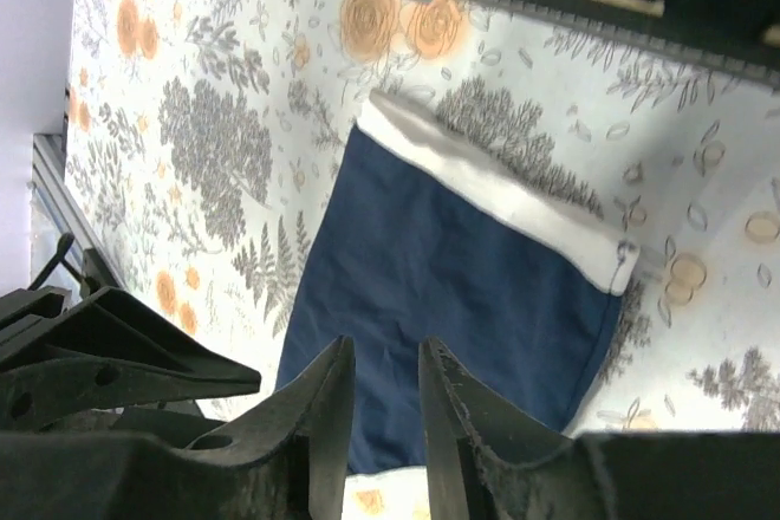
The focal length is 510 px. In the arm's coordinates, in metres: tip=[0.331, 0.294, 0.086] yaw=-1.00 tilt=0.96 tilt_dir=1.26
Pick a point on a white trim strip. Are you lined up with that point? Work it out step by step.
White trim strip: at (434, 149)
Going straight down, the gripper lands at: (519, 300)
Gap right in the image ≈ -0.044 m
Gap up in the image ≈ 0.061 m
Image right, in the arm's axes = (cos(yaw), sin(yaw)) = (cos(-1.00), sin(-1.00)) = (0.540, -0.841)
Image up, in the arm's axes = (-sin(yaw), cos(yaw)) = (0.841, 0.540)
Move = gap right × image right + gap up × image up = -0.044 × (0.540, -0.841) + 0.061 × (0.841, 0.540) = (0.028, 0.070) m
Goal = tip + move = (0.331, 0.294) + (0.028, 0.070) = (0.359, 0.364) m
Distance to move = √(0.028² + 0.070²) = 0.075 m
Lined up (within 0.02 m)? 0.075 ≥ 0.02, so no
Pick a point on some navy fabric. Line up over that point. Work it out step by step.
Navy fabric: at (420, 270)
Going straight down, the gripper lands at: (519, 300)
Gap right in the image ≈ -0.050 m
Gap up in the image ≈ 0.007 m
Image right, in the arm's axes = (cos(yaw), sin(yaw)) = (cos(-1.00), sin(-1.00)) = (0.540, -0.841)
Image up, in the arm's axes = (-sin(yaw), cos(yaw)) = (0.841, 0.540)
Move = gap right × image right + gap up × image up = -0.050 × (0.540, -0.841) + 0.007 × (0.841, 0.540) = (-0.021, 0.046) m
Goal = tip + move = (0.331, 0.294) + (-0.021, 0.046) = (0.310, 0.340) m
Distance to move = √((-0.021)² + 0.046²) = 0.051 m
Lined up before the move (within 0.02 m)? 0.051 ≥ 0.02, so no
